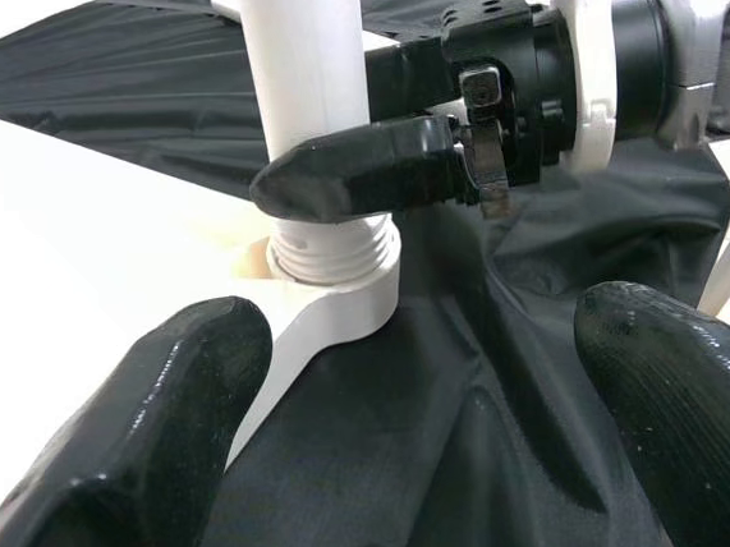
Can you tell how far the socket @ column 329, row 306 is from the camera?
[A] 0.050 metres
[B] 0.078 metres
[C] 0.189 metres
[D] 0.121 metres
[C]
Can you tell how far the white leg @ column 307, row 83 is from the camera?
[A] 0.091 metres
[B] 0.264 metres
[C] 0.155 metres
[C]
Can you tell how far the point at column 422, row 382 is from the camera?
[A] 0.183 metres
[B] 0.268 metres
[A]
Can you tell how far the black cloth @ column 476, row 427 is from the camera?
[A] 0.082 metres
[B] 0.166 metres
[B]
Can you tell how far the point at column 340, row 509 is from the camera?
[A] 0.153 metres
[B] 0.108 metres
[A]
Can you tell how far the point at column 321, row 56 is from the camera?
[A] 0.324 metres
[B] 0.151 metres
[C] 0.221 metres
[B]
